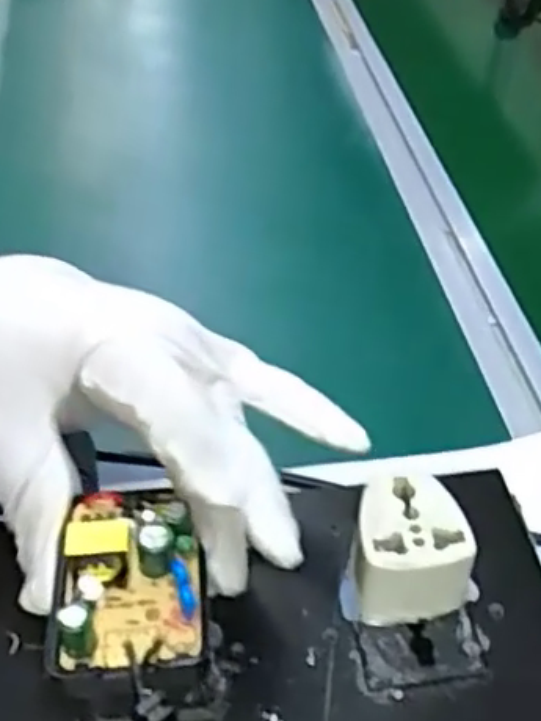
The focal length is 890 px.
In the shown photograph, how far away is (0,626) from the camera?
0.989ft

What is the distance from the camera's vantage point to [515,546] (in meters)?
0.326

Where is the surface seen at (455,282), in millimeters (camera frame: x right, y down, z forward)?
(117, -49, 552)

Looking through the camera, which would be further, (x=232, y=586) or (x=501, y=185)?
(x=501, y=185)

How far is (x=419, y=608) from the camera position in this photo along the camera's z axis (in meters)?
0.295

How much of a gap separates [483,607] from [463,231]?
1.109ft

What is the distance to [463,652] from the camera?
0.287 metres

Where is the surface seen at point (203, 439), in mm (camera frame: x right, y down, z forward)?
(-17, 20, 232)

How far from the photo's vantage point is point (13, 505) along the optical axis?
0.881 feet

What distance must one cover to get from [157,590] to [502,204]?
5.179 ft

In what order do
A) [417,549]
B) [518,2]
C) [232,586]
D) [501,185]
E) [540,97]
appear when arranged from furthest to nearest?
1. [501,185]
2. [540,97]
3. [518,2]
4. [417,549]
5. [232,586]

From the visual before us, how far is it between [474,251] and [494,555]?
29.7 centimetres

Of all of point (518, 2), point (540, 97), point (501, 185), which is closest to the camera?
point (518, 2)

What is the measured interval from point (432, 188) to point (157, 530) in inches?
17.55

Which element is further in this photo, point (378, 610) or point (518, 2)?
point (518, 2)

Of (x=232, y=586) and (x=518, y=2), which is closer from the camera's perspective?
(x=232, y=586)

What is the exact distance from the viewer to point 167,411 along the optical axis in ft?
0.778

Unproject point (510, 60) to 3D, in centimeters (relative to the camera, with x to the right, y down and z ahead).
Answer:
(28.2, -35.3, 101.5)

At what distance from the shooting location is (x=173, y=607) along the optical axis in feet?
0.799

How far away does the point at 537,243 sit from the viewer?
5.807ft

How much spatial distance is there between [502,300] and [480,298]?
0.044 ft

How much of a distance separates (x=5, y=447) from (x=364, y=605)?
12.7 centimetres

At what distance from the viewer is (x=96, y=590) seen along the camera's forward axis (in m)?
0.241
